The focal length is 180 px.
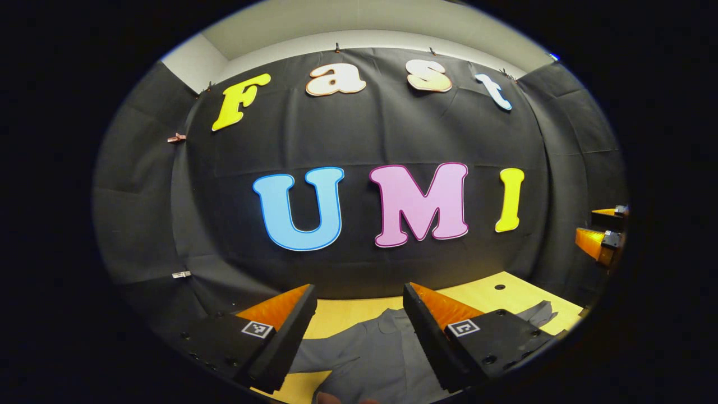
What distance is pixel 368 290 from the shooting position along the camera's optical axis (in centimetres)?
68.2

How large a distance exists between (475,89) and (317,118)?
73.0 cm

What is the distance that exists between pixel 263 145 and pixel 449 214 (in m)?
0.741

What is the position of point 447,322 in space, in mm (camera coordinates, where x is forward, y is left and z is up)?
(71, -50, -73)

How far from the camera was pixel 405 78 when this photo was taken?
1.730 feet

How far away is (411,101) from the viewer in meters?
0.546

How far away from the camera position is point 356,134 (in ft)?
1.889

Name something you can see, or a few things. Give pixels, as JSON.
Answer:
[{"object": "grey garment", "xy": [381, 353]}]

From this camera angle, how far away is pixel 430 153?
0.571m

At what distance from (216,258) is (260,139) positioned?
61.7 centimetres

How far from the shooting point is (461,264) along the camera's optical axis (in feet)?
2.089

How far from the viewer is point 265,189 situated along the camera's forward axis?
22.67 inches

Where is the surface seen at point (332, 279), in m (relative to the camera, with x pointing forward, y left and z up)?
(0.668, 0.105, -0.336)

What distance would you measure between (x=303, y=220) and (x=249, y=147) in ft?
1.251

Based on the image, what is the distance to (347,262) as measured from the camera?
0.644 m

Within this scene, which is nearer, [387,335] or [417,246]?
[387,335]
